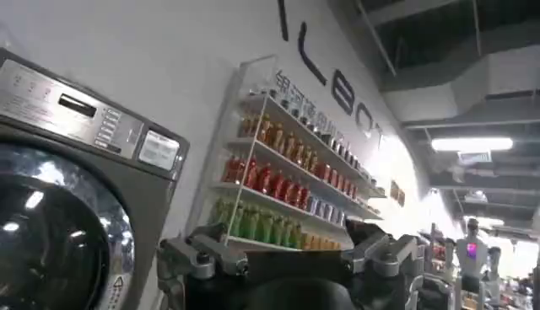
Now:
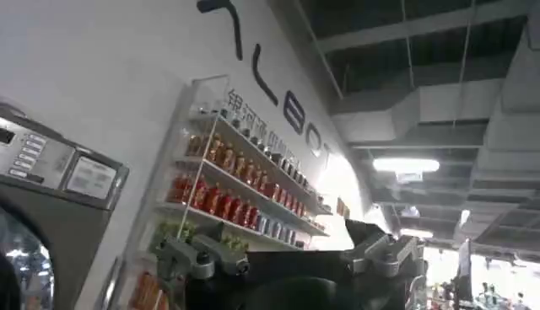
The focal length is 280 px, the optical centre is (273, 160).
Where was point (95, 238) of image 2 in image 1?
[164, 205]
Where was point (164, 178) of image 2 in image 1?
[219, 158]
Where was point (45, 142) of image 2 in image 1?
[119, 116]
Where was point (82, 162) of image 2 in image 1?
[150, 135]
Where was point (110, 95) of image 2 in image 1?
[168, 81]
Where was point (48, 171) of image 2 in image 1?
[124, 142]
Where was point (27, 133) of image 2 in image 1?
[106, 108]
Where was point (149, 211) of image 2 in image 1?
[206, 189]
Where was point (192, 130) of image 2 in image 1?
[243, 113]
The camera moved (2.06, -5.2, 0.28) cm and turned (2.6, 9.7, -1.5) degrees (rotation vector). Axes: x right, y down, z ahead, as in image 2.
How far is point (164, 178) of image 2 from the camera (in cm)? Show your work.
In image 1: (219, 158)
Lens distortion: small
Without the rotation = (219, 158) rotated by (-2.6, -9.7, 1.5) degrees = (168, 169)
Parallax in y = 169 - 178 = -9 px, too small to triangulate
Depth by eye ≈ 176.3 cm
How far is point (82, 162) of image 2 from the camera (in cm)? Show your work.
In image 1: (150, 135)
Lens distortion: small
Without the rotation = (150, 135) rotated by (-2.6, -9.7, 1.5) degrees = (89, 142)
Parallax in y = 142 - 162 = -20 px
Pixels from centre = 142 - 160 = -18 px
Depth = (focal length × move down - pixels from centre × move ahead) / parallax = (280 × (-5.2) - (-18) × 0.28) / (-20) = (-1456 - (-5.04)) / (-20) = -1450.96 / (-20) = 72.5 cm
